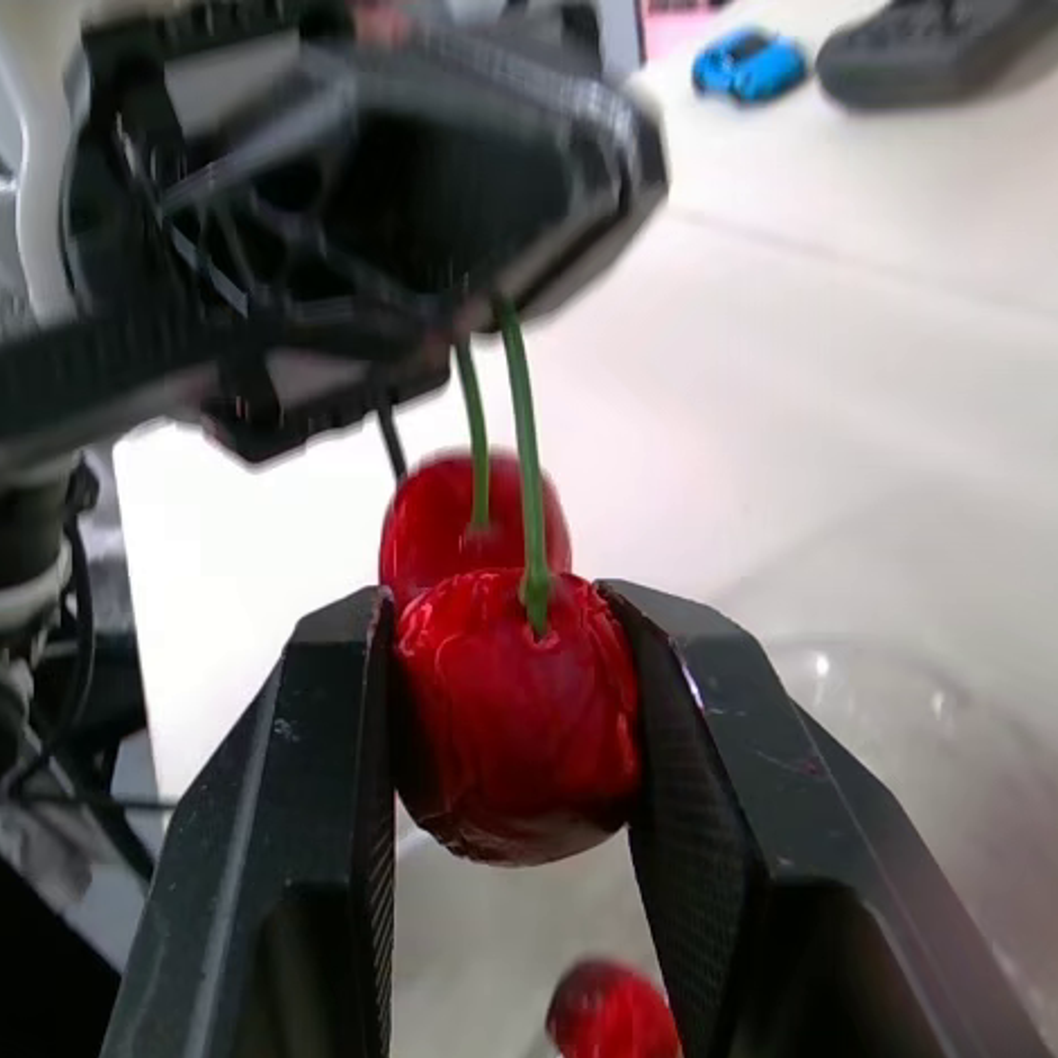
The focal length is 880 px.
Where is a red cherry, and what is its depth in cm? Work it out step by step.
Location: (518, 764)
Edge pixels: (517, 570), (517, 865)
Apparent span = 865 - 570 = 295 px
True span ~ 2.7 cm
Depth = focal length * true span / apparent span = 880 * 2.7 / 295 = 8.1 cm
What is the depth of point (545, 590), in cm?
8.1
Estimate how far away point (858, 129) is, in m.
0.462
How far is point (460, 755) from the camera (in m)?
0.076
